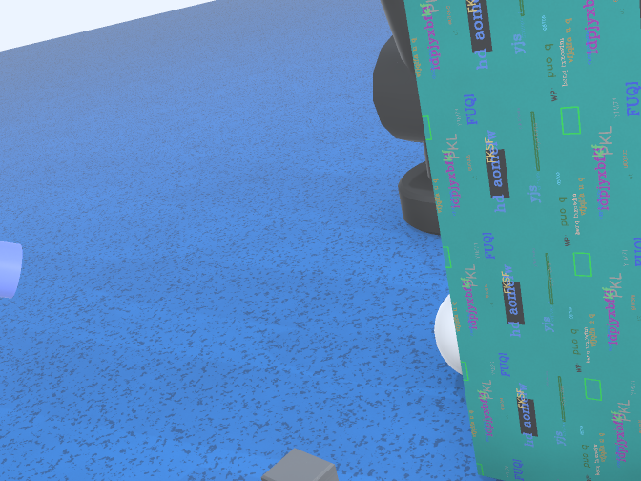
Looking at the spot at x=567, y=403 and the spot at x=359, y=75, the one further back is the spot at x=359, y=75.
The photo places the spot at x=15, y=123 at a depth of 1715 mm.
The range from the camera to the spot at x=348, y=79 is 1361 mm.
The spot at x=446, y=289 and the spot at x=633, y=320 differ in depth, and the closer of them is the spot at x=633, y=320.
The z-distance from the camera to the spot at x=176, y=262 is 709 mm.
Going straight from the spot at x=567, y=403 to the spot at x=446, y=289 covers 229 mm.
